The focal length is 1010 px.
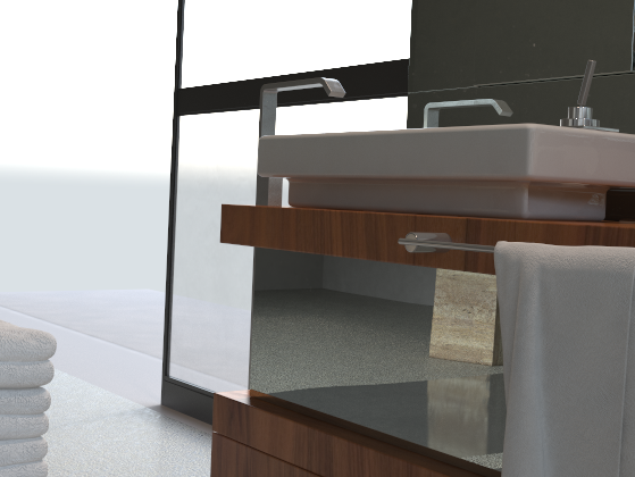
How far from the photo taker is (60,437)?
293cm

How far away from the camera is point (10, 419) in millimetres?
645

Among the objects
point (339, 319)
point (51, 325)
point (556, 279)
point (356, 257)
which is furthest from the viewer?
point (51, 325)

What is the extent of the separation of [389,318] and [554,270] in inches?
19.9

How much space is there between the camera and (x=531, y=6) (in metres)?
2.04

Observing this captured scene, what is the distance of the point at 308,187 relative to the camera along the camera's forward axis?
2065 millimetres

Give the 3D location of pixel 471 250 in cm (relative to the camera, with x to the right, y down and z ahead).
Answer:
(22, 2, 145)

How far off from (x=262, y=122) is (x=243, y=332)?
282 inches

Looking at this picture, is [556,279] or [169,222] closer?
[556,279]

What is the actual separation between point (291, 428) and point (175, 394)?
1523 millimetres

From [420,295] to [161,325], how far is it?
155 inches

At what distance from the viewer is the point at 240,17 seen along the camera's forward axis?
5.68 metres

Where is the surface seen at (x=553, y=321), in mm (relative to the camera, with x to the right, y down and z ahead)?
(301, 106, 1312)

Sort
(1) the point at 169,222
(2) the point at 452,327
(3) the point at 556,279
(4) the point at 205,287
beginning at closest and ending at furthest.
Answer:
(3) the point at 556,279, (2) the point at 452,327, (1) the point at 169,222, (4) the point at 205,287

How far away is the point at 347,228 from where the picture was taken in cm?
179

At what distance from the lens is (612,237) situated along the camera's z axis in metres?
1.35

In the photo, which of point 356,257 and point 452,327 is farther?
point 356,257

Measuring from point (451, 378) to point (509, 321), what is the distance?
307 millimetres

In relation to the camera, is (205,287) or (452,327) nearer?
(452,327)

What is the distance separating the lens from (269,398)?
206 centimetres

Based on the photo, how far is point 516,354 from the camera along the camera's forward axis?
134cm

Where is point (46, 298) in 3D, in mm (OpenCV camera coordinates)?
(-1779, 391, 6544)

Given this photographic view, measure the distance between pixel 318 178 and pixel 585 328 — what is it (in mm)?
852
